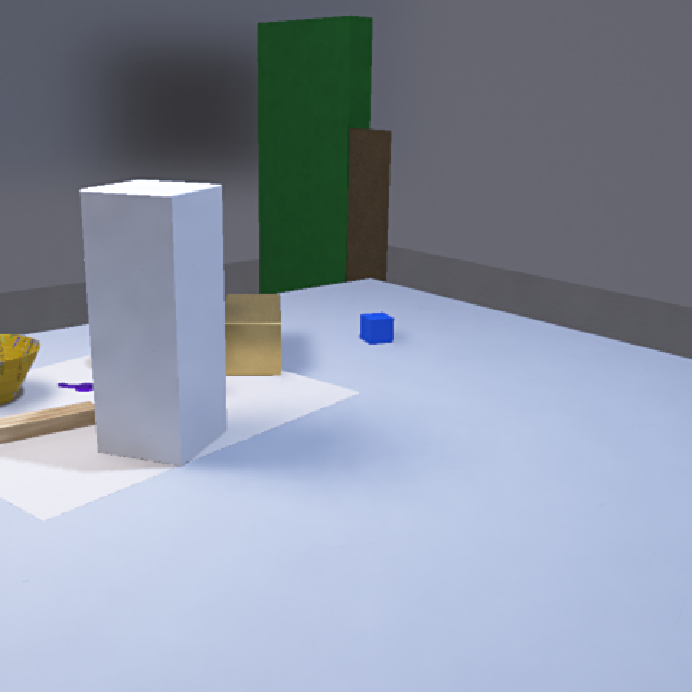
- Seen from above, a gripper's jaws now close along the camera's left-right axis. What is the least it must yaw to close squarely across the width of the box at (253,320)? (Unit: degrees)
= 5
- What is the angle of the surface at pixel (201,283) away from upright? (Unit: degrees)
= 0
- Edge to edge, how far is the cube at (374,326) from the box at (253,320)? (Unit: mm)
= 98
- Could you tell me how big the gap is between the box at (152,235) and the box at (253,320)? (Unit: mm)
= 133
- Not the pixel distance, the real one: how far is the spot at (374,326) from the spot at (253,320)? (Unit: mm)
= 179
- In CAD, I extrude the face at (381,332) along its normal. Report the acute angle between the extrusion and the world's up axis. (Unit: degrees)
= 90
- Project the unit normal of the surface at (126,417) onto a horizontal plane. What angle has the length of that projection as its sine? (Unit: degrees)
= 90
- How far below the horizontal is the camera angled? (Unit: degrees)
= 16
